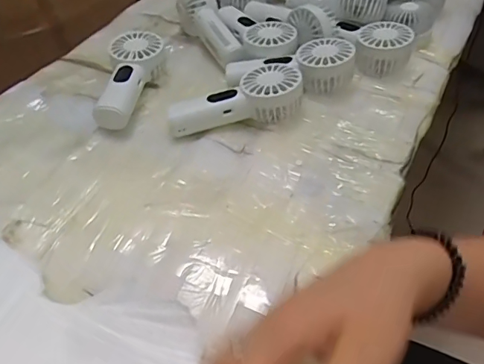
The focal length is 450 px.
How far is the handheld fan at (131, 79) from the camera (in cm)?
49.5
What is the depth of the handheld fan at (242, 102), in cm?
45.9
